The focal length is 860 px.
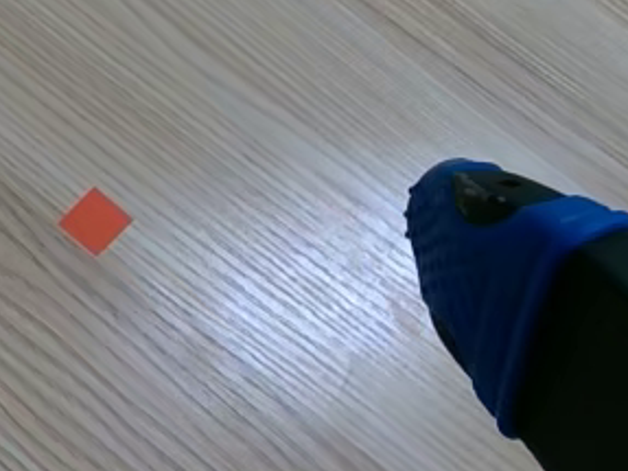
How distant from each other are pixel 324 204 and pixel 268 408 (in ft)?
0.27

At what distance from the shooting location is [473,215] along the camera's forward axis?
0.10 meters

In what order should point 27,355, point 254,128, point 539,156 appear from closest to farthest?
1. point 27,355
2. point 254,128
3. point 539,156

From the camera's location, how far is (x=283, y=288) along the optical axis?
32.2 cm

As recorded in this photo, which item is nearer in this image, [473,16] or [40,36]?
[40,36]

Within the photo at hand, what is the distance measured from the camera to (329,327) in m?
0.32

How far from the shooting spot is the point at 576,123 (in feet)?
1.30

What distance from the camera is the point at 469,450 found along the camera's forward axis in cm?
32.7

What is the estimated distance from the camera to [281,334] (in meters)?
0.32

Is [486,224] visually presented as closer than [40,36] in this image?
Yes

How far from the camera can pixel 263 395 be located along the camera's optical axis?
1.002 feet

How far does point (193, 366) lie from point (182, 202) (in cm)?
6.1

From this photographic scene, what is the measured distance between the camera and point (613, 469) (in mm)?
90

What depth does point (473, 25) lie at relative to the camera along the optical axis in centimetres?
39.6

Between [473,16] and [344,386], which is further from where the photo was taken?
[473,16]

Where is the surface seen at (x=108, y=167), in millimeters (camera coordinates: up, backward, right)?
(25, -312, -76)

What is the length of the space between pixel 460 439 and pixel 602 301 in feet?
0.82

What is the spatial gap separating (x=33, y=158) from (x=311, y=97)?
0.383 ft

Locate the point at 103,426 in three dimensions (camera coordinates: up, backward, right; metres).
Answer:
(-0.063, -0.282, -0.070)

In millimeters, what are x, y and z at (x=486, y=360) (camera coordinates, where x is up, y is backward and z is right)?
(-15, -107, 20)

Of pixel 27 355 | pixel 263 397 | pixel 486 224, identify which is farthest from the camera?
pixel 263 397

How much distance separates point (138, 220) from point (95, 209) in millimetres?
16
